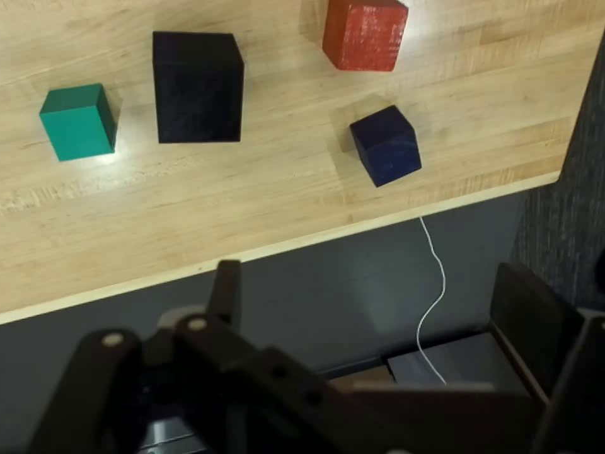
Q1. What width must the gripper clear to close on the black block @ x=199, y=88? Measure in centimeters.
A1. Approx. 6.4 cm

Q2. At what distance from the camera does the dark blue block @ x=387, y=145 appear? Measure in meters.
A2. Approx. 0.438 m

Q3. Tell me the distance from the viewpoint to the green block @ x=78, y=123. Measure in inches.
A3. Approx. 14.5 in

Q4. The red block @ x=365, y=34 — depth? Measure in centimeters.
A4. Approx. 36.0 cm

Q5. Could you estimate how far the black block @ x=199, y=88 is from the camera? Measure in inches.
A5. Approx. 13.4 in

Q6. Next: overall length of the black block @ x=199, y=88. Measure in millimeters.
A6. Approx. 92 mm

